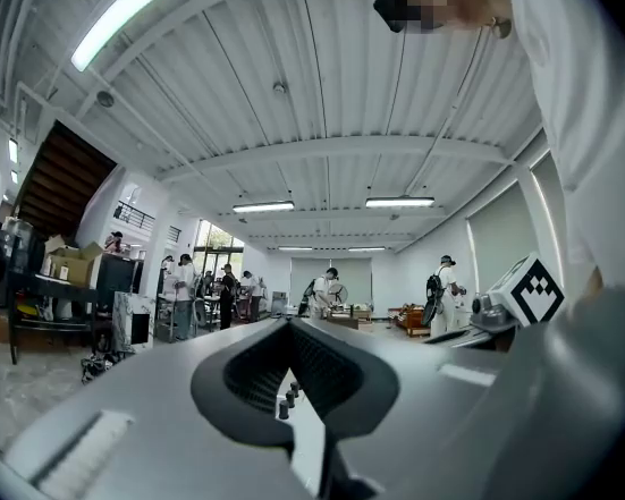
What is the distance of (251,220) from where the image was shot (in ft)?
13.028

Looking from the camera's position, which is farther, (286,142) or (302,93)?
(286,142)

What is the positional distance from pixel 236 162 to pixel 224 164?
0.200m

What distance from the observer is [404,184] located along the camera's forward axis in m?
2.778

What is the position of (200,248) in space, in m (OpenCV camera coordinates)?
(-3.455, 0.004, 4.641)

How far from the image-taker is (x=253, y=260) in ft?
16.359

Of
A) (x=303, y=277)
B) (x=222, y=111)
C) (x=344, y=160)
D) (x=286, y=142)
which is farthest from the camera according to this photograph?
(x=303, y=277)

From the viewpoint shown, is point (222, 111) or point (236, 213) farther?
point (236, 213)

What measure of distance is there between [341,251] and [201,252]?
4.319 m

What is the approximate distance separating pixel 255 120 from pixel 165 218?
232.3 centimetres

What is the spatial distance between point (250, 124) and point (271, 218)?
8.000ft

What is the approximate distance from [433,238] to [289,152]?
4.823 meters

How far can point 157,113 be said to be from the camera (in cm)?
116.4

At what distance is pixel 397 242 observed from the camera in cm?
495.5

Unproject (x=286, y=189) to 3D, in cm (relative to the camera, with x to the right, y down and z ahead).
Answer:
(-47.4, -112.2, 304.2)

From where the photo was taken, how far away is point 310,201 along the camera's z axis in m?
3.455

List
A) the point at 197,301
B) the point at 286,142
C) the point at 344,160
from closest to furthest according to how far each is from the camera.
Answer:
the point at 286,142 < the point at 344,160 < the point at 197,301

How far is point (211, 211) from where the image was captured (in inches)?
145.71

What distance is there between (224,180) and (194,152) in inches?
30.72

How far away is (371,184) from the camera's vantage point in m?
2.841

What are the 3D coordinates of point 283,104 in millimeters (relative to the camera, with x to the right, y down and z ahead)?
(-270, -1507, 1414)

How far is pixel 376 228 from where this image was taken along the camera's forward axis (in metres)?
4.703

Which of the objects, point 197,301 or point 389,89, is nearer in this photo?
point 389,89
